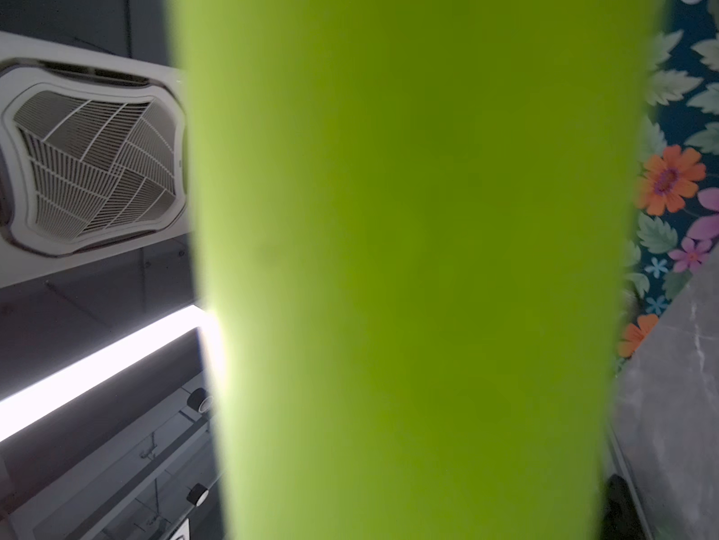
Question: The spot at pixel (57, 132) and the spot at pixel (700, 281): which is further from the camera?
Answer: The spot at pixel (57, 132)

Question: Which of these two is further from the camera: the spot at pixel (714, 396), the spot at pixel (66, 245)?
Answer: The spot at pixel (66, 245)

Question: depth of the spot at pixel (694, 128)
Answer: ~41.0 cm

